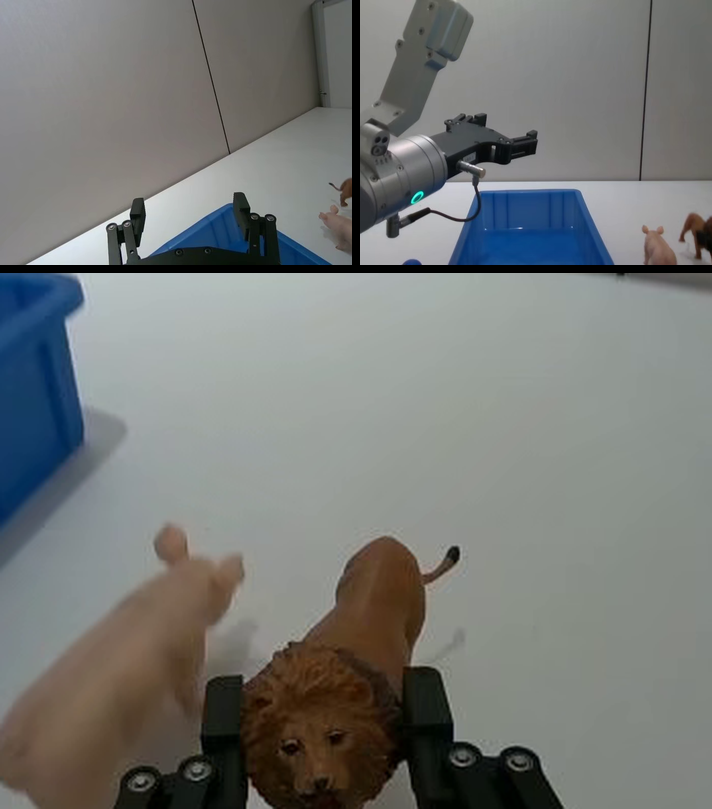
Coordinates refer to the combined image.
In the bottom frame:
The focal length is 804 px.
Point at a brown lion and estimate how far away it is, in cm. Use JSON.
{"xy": [371, 599], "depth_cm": 18.2}
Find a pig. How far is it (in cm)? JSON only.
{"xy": [111, 687], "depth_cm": 19.9}
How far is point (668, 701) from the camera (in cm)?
24.7
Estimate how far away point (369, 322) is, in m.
0.43
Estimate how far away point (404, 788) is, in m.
0.23
